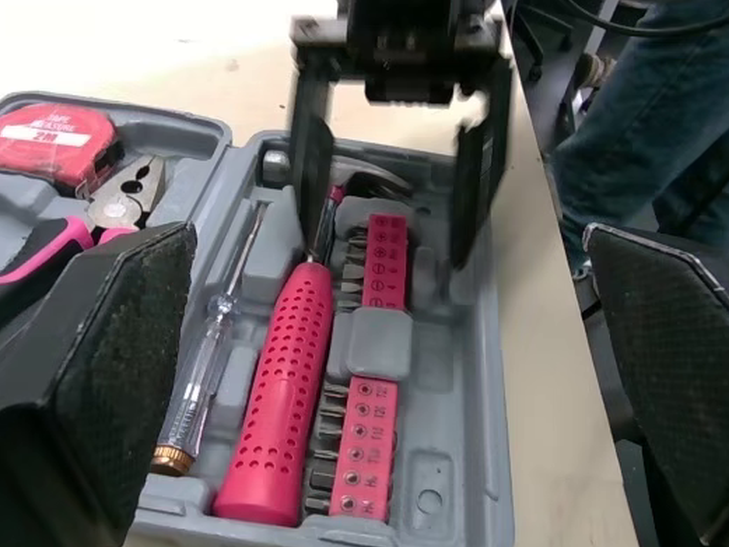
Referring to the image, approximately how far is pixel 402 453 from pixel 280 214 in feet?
0.377

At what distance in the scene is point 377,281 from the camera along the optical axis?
21.3 centimetres

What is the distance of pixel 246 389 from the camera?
0.600ft

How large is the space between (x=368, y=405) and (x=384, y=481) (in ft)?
0.086

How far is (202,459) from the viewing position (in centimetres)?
16.6

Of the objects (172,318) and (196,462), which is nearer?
(172,318)

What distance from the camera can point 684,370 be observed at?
7.0 cm

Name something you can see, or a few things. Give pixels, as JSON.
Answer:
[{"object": "thin clear-handled tester screwdriver", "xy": [203, 374]}]

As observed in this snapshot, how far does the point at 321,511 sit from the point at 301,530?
0.045 ft

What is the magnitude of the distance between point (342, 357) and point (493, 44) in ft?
0.413

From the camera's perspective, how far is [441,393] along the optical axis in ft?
0.640

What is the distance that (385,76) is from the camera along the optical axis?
0.748ft

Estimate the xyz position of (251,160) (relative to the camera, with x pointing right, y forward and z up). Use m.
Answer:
(-0.053, 0.253, 0.052)

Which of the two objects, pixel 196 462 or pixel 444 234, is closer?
pixel 196 462

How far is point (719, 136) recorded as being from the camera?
2.695ft

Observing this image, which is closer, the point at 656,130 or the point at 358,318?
the point at 358,318

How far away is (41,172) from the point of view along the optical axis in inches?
9.22

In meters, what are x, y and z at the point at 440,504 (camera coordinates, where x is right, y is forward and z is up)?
(0.023, 0.168, -0.072)
